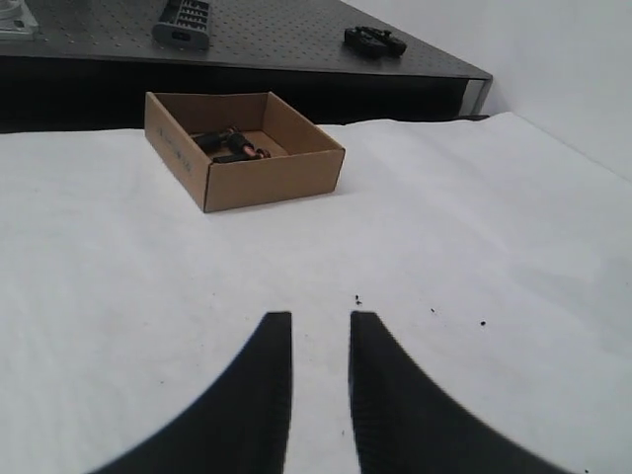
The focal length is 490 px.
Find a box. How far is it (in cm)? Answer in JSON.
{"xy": [268, 180], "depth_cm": 43.4}
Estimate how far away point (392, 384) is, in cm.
8.3
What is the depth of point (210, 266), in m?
0.368
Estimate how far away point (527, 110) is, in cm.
85.0
